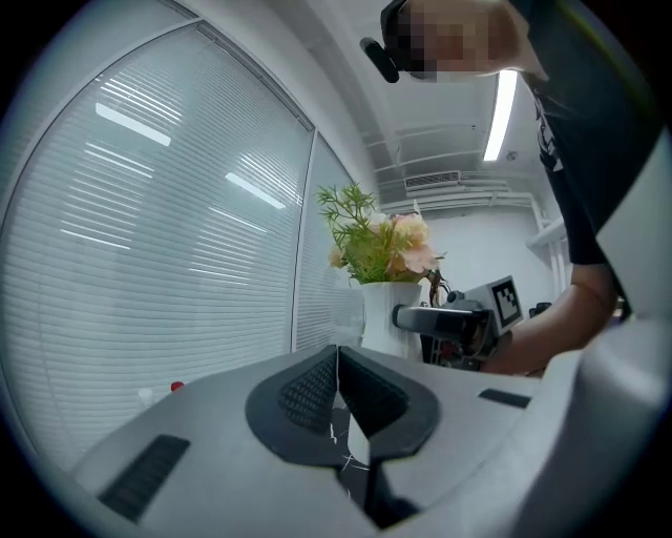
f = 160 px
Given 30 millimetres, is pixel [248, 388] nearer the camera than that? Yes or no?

No

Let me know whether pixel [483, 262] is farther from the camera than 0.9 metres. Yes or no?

Yes

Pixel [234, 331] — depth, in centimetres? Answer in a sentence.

The distance between the lens and pixel [234, 331] is 51.0 centimetres.

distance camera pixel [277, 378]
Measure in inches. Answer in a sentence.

From where the picture was taken, pixel [277, 378] is about 2.5 inches away.

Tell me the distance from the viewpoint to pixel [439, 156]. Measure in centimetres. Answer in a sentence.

The camera sees pixel [439, 156] at a depth of 170.3 centimetres.

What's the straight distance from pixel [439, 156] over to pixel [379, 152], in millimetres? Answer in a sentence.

distance from pixel [439, 156] to pixel [379, 152] is roughly 954 millimetres

